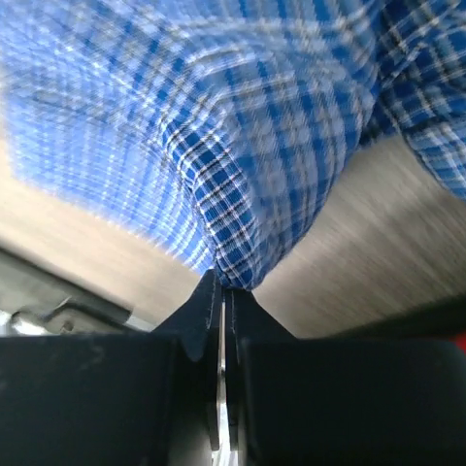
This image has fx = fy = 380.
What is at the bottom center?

black gripper fingers

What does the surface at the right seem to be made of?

It seems to be made of wood.

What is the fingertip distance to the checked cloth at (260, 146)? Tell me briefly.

Roughly 7 cm.

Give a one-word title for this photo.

Grasping

